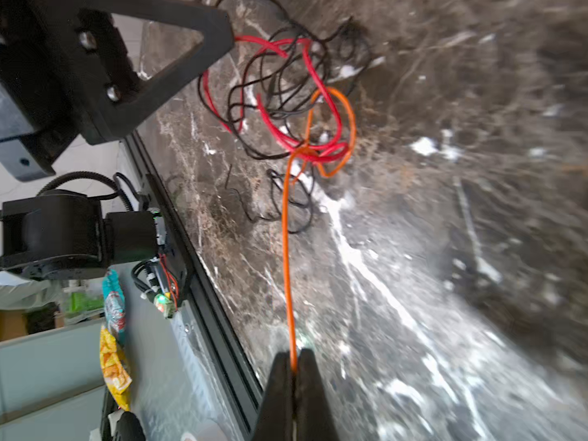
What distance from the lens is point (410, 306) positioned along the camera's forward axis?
0.449ft

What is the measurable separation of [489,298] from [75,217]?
1.150 feet

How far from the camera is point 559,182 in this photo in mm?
94

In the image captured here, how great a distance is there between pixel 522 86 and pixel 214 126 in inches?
9.57

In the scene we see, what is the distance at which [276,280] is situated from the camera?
21.4 centimetres

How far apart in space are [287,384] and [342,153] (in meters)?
0.118

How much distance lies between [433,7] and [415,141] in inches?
2.19

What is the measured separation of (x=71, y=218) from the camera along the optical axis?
0.915 ft

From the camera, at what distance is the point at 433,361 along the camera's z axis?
13.0cm

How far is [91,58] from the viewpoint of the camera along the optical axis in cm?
11.8

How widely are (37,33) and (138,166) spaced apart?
16.20 inches

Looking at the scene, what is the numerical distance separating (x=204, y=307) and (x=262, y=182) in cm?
16.6

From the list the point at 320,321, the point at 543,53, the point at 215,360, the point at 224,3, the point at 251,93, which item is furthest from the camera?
the point at 215,360

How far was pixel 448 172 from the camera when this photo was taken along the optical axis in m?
0.120

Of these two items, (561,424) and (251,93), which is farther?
(251,93)

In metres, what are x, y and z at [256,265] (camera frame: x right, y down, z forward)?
(-0.032, 0.035, 0.234)

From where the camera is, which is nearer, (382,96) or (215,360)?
(382,96)

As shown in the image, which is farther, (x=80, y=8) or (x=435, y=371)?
(x=435, y=371)

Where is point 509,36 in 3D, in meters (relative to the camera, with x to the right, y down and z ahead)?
(0.082, -0.066, 0.101)

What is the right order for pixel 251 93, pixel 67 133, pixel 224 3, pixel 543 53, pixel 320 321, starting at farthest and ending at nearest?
pixel 224 3 → pixel 251 93 → pixel 320 321 → pixel 67 133 → pixel 543 53

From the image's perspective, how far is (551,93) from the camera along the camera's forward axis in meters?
0.094

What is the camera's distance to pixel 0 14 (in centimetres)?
9.1

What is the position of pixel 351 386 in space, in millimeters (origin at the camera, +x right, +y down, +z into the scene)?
(35, 93, 167)
